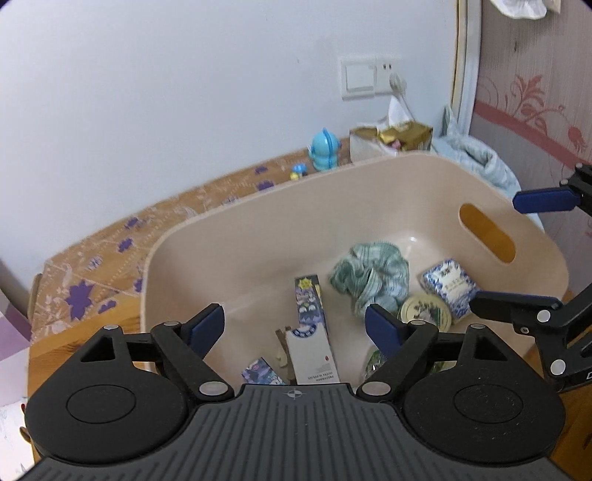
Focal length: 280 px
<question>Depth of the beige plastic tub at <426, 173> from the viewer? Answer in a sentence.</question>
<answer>The estimated depth of the beige plastic tub at <426, 173> from the camera is 10 in.</answer>
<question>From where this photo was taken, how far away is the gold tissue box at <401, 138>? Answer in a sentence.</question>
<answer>In this image, the depth of the gold tissue box at <401, 138> is roughly 16 in.</answer>
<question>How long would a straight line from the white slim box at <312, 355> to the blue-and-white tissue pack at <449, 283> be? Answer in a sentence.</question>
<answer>The distance separating the white slim box at <312, 355> and the blue-and-white tissue pack at <449, 283> is roughly 6 in.</answer>
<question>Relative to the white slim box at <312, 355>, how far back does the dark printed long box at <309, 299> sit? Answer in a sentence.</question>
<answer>The distance from the camera to the dark printed long box at <309, 299> exceeds that to the white slim box at <312, 355> by 2 in.</answer>
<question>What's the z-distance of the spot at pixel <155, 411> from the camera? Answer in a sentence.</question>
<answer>The spot at pixel <155, 411> appears at a camera distance of 2 in.</answer>
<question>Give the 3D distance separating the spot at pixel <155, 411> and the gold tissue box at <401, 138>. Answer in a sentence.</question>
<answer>In the real scene, the spot at pixel <155, 411> and the gold tissue box at <401, 138> are separated by 18 in, point to point.</answer>
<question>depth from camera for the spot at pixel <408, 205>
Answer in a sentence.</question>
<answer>The spot at pixel <408, 205> is at a depth of 12 in.</answer>
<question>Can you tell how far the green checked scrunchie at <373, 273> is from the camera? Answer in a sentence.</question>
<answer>The camera's distance to the green checked scrunchie at <373, 273> comes out to 10 in.</answer>
